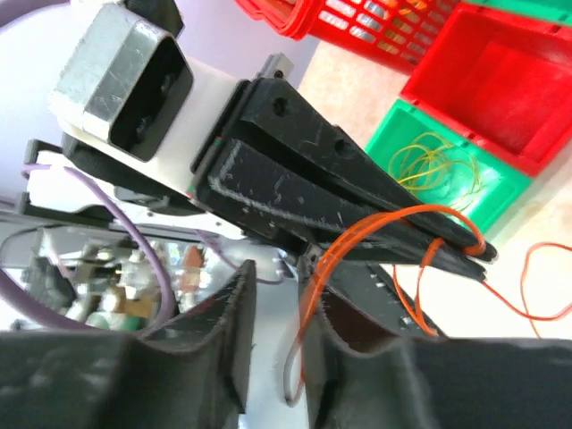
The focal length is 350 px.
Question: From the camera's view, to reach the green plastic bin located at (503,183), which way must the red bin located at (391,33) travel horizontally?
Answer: Right

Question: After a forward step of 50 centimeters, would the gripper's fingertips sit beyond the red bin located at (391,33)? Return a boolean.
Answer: True

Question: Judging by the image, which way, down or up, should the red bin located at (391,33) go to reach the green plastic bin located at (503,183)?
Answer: Down

